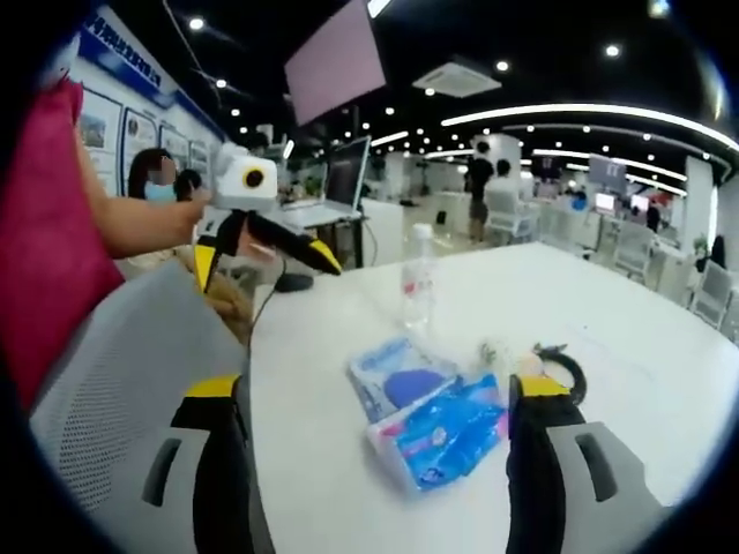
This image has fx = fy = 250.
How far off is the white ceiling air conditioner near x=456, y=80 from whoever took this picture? approximately 93.9 inches
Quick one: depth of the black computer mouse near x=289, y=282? approximately 22.2 inches
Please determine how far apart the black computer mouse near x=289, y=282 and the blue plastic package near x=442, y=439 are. approximately 19.2 inches
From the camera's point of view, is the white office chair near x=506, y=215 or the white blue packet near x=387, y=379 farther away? the white office chair
